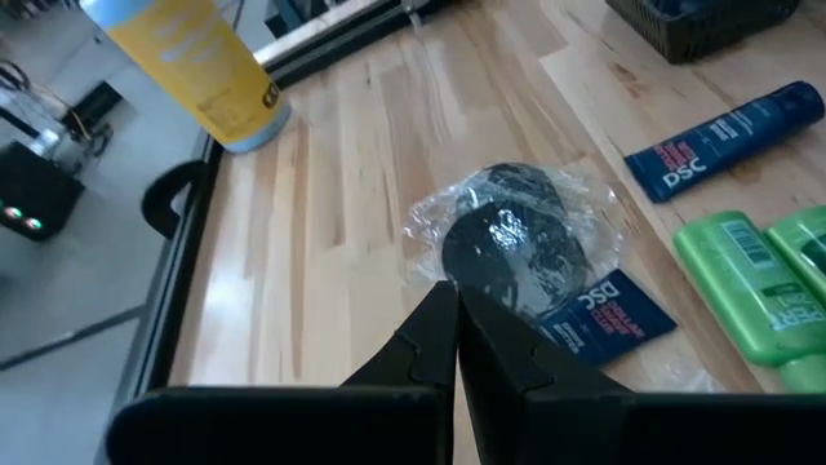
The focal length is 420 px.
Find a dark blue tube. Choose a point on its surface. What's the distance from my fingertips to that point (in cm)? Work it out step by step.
Where the fingertips would meet: at (454, 309), depth: about 11.0 cm
Dark blue tube: at (689, 156), depth: about 27.1 cm
Ahead = object depth - fingertip depth = 27.1 - 11.0 = 16.1 cm
Right of the fingertips: about 16.9 cm
Down from the fingertips: about -7.1 cm
Straight-line distance = sqrt(ahead^2 + right^2 + down^2) = sqrt(16.1^2 + 16.9^2 + (-7.1)^2) = 24.4 cm
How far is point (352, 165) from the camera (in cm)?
43.8
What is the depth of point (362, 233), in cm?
37.6
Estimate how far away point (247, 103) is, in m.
0.509
